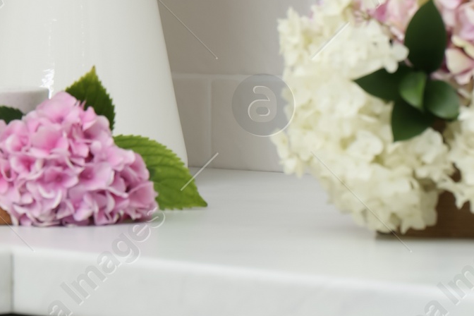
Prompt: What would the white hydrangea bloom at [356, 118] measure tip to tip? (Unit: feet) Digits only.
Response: 0.5

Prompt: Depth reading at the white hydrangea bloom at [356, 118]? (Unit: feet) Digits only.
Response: 5.3

